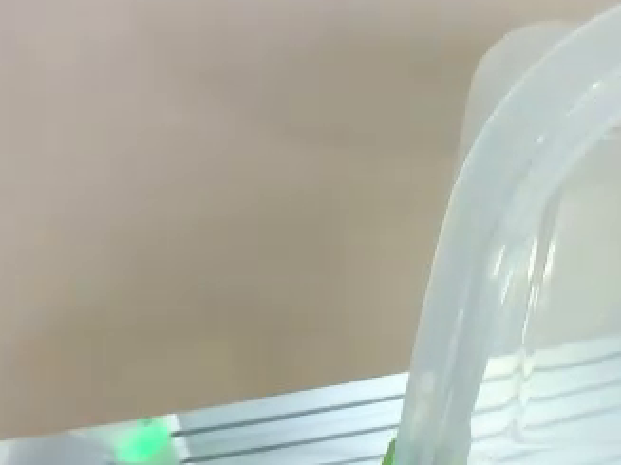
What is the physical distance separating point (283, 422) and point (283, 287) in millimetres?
220

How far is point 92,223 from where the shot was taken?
355 millimetres

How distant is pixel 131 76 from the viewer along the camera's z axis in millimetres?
329

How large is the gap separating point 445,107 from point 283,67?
8.2 cm

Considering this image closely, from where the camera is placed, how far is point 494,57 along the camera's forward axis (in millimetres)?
325

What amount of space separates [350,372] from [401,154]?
5.12 inches

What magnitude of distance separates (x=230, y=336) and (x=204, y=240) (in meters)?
0.06

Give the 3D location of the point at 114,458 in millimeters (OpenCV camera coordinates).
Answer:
(-175, 192, 564)

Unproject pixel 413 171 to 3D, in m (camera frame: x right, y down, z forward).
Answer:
(0.052, -0.031, 0.349)

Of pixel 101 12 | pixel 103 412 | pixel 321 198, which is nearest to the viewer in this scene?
pixel 101 12

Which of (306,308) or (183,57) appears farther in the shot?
(306,308)

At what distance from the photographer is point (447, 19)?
0.32 m

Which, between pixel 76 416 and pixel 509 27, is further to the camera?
pixel 76 416

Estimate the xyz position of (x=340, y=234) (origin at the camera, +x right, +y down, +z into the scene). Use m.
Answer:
(0.016, 0.001, 0.360)

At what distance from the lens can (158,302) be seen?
0.37m

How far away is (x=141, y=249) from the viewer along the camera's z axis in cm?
36.0

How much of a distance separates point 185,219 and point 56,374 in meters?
0.13

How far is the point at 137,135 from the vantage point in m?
0.34

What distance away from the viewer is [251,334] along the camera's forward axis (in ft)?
1.25

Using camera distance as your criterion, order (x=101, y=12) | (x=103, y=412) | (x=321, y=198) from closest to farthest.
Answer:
(x=101, y=12)
(x=321, y=198)
(x=103, y=412)

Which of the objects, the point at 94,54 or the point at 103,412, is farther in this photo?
the point at 103,412

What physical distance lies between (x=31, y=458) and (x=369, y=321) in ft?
1.14

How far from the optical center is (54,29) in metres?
0.32
